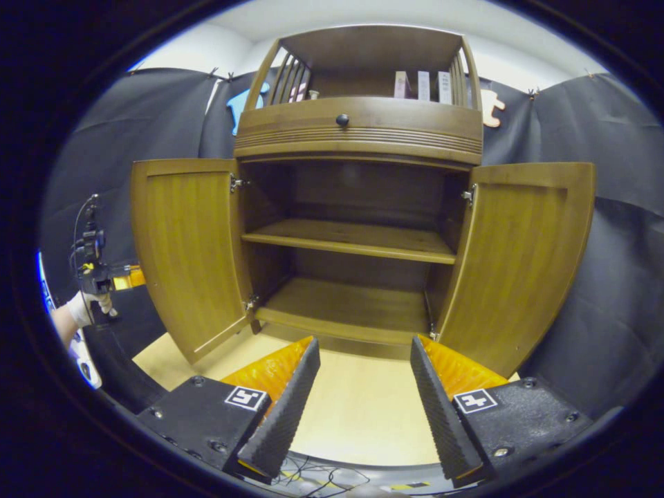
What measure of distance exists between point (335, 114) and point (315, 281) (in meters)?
0.67

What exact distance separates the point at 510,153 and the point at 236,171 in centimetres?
113.3

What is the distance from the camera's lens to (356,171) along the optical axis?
28.64 inches

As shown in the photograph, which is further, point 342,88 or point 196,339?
point 342,88

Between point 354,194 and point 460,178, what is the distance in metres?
0.39

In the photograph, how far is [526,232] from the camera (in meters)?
0.19

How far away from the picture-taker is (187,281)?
0.41 metres

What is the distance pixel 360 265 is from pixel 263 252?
361 mm

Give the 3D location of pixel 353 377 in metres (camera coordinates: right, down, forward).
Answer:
(0.044, 0.389, 0.499)

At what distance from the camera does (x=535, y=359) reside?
556 mm

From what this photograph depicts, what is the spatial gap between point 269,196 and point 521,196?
636mm

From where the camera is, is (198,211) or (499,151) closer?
(198,211)

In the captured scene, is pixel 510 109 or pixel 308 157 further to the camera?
pixel 510 109

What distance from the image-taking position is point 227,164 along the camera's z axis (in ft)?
1.46

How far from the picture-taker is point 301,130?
0.41 m

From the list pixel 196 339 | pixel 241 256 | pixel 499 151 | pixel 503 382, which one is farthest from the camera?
pixel 499 151

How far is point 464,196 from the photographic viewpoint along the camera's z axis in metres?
0.37

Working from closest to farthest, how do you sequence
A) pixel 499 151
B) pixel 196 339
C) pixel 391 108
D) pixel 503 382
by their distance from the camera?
pixel 503 382
pixel 391 108
pixel 196 339
pixel 499 151

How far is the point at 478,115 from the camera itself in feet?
0.98

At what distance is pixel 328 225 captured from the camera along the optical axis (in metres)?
0.68

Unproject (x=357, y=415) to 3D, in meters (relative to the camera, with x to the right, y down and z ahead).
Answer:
(0.039, 0.435, 0.371)

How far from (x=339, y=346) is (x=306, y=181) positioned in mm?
650

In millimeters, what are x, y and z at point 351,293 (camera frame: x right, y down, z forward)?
(66, 182, 777)
